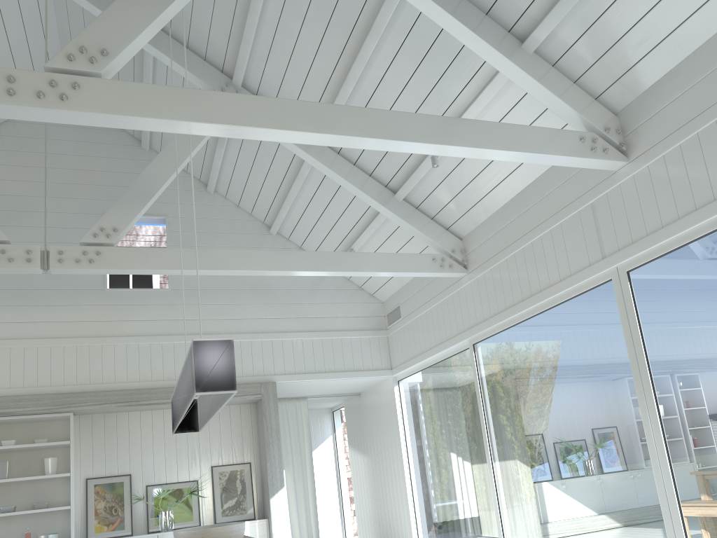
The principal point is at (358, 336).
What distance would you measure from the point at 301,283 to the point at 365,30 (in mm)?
3914

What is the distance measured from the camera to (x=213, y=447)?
306 inches

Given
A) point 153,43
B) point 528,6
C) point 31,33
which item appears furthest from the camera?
point 31,33

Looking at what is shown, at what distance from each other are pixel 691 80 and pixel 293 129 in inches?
100.0

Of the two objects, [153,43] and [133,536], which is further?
[133,536]

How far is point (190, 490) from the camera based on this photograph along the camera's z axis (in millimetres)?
7533

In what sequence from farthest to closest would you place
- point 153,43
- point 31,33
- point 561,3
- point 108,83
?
point 31,33 → point 153,43 → point 561,3 → point 108,83

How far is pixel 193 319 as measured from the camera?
7726mm

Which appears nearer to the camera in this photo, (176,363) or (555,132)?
(555,132)

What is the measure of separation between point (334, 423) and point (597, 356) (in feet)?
22.8

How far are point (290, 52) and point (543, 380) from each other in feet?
12.1

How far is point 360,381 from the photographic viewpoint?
8533 mm

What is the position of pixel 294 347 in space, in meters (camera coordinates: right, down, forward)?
(-0.84, 0.14, 8.09)

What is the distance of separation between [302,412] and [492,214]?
4.52m

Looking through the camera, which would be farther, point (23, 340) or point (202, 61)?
point (23, 340)

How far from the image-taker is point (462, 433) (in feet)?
22.5

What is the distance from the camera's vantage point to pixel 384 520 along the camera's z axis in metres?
8.87

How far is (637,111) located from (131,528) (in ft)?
21.7

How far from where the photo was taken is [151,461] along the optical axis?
295 inches

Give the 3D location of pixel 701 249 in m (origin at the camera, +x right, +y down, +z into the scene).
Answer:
(2.17, -0.56, 3.91)

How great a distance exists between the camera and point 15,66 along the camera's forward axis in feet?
22.7

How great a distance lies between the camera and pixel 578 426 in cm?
503

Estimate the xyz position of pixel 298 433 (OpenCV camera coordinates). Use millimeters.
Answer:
(-888, 1430, 9152)
